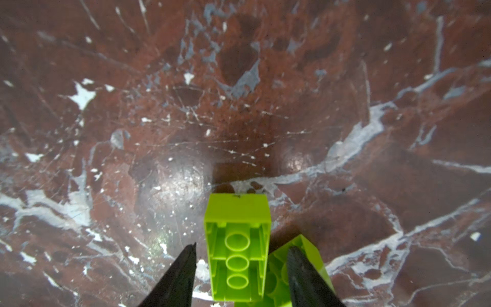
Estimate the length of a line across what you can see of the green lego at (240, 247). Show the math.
Physical size ≈ 3.1 cm
Endpoints: (207, 247), (268, 248)
Size in the image = √((268 - 207)² + (248 - 247)²) = 61 px
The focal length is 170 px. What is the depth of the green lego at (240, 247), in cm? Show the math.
Depth = focal length × physical size / size in the image = 170 × 3.1 / 61 = 8.6 cm
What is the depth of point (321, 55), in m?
0.072
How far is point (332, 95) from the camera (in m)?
0.079
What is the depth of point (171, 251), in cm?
12.5
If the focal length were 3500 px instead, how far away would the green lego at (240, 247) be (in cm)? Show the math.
Depth = focal length × physical size / size in the image = 3500 × 3.1 / 61 = 177.9 cm
